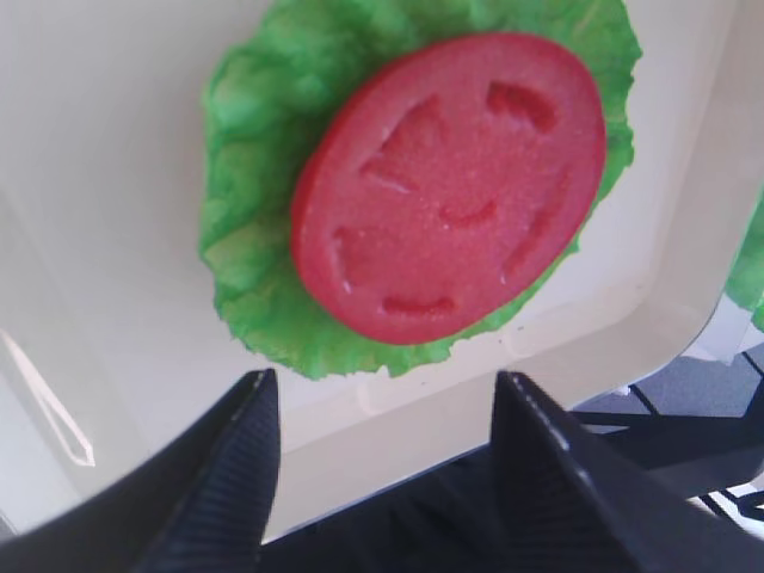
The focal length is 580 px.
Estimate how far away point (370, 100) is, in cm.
11.9
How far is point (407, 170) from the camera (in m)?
0.132
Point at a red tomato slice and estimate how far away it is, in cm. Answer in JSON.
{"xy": [455, 173], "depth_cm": 13.9}
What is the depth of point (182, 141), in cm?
13.4
